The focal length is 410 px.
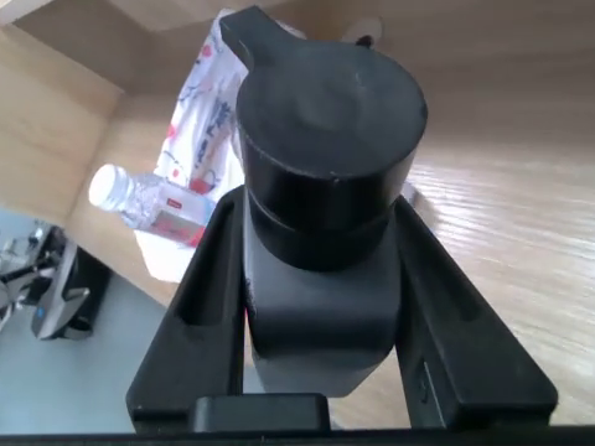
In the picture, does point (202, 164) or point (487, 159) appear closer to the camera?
point (487, 159)

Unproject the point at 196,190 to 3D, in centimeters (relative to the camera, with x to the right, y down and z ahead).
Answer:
(-13.8, -4.5, 54.2)

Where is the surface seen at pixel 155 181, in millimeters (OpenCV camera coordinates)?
(-130, -38, 363)

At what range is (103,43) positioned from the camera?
0.765 metres

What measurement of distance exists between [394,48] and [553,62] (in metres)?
0.169

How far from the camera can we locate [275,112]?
0.226 ft

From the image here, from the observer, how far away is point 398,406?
32.7 cm

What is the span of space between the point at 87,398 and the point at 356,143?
200.4 centimetres

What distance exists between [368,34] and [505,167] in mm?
263

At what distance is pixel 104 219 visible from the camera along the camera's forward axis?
2.414 feet

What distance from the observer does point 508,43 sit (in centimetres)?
38.7

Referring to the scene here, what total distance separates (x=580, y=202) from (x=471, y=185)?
0.259 feet

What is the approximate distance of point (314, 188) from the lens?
66mm

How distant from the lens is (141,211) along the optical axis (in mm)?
346

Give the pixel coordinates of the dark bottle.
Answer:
[327,161]

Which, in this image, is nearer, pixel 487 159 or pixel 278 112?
pixel 278 112

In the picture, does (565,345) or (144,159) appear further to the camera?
(144,159)

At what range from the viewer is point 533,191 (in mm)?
327
